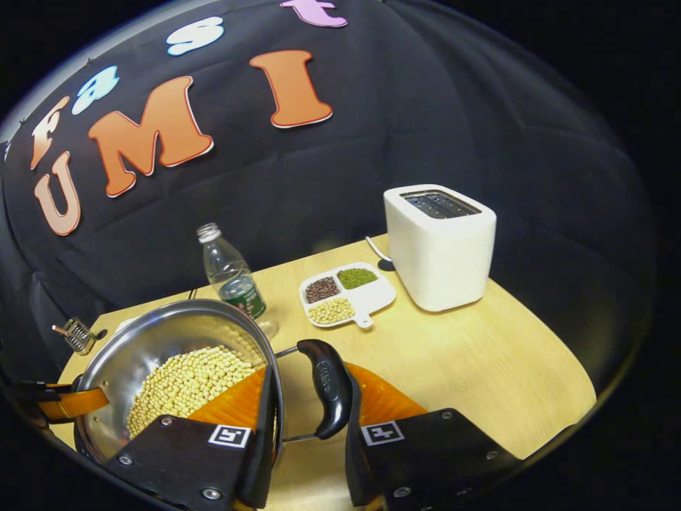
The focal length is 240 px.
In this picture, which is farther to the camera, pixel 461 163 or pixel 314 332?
pixel 461 163

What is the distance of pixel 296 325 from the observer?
345mm

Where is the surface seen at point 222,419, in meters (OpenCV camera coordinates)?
(-0.044, 0.077, 0.063)

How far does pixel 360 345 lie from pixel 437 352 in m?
0.10

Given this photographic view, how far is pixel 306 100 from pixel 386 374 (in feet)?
2.04

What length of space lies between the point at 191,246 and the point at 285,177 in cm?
31.3

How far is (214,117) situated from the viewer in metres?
0.39

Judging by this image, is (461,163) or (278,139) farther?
(461,163)

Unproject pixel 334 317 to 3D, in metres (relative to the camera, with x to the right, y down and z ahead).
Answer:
(-0.007, 0.102, 0.324)

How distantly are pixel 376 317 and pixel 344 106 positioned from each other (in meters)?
0.54

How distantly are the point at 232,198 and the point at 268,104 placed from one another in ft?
0.92

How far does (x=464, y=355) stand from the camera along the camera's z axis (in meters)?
0.23

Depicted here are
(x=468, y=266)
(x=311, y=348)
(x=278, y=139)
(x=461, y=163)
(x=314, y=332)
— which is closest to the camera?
(x=311, y=348)

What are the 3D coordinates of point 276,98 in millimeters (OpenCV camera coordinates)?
(-128, -421, 411)

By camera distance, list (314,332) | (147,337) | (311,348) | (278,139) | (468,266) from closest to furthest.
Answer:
(311,348) < (147,337) < (468,266) < (314,332) < (278,139)

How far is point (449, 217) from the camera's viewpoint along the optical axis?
0.855 ft

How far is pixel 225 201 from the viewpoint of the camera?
1.631ft

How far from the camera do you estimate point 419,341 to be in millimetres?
272

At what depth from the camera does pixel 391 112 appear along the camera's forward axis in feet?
1.62

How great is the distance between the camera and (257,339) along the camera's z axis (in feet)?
0.50

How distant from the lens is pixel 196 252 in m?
0.52

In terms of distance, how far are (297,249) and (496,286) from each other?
487 millimetres
